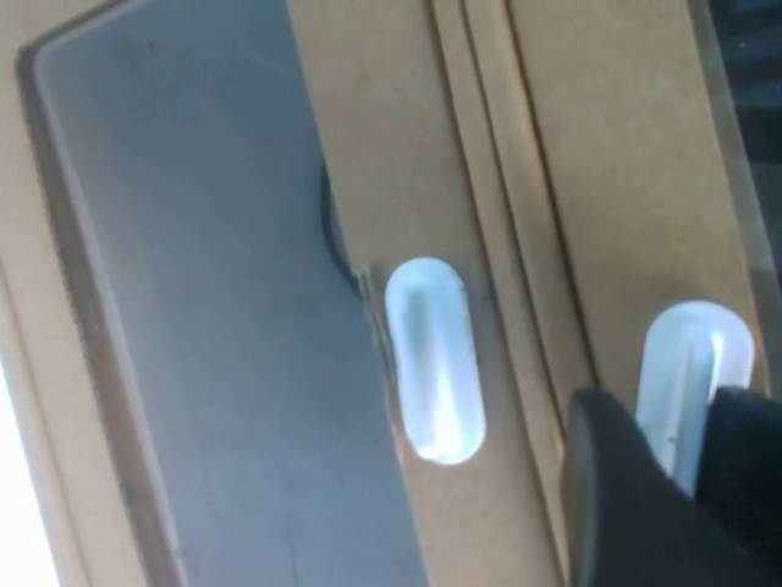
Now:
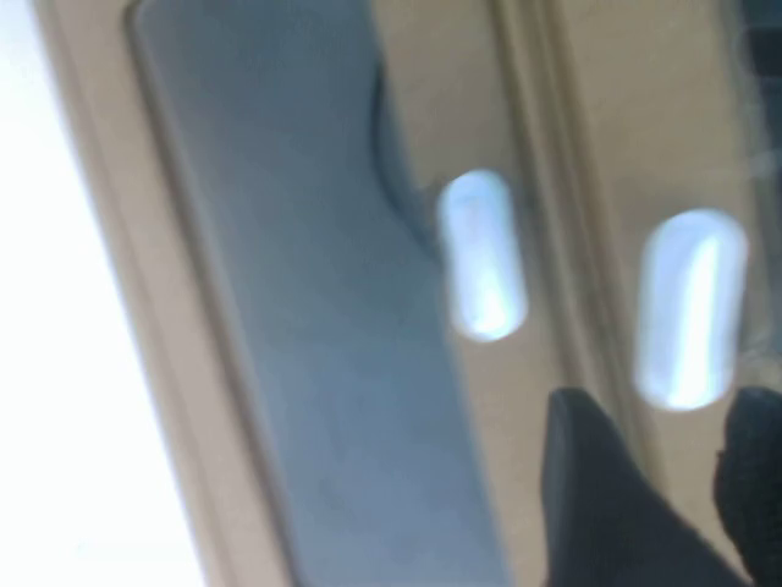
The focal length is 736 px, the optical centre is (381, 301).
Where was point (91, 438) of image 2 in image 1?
out of view
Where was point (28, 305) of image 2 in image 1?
out of view
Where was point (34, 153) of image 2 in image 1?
out of view
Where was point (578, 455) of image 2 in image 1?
on the gripper
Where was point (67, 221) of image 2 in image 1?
out of view
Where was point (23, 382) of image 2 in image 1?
out of view
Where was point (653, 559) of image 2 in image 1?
on the gripper
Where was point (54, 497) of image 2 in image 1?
out of view
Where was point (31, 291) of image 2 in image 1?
out of view
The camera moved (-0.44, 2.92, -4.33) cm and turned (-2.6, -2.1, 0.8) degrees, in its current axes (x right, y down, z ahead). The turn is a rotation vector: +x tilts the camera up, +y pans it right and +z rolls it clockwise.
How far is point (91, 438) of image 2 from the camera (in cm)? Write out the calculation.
Same point in image 1: out of view, so can't triangulate
Estimated depth ≈ 23.4 cm
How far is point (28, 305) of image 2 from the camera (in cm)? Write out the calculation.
Same point in image 1: out of view, so can't triangulate
Estimated depth ≈ 22.6 cm
